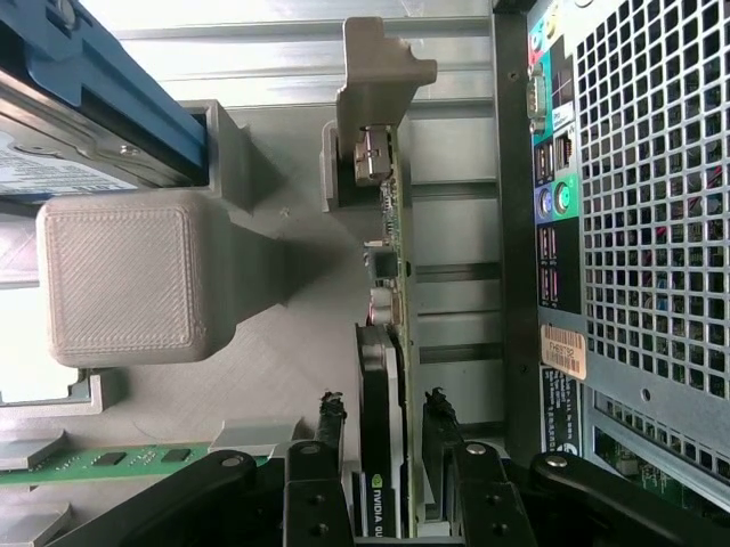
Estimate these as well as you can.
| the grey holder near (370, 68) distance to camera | 0.090 meters |
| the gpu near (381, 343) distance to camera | 0.141 meters |
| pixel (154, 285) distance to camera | 0.072 meters |
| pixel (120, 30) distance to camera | 0.211 meters |
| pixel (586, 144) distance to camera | 0.157 meters |
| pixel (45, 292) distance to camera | 0.073 meters |
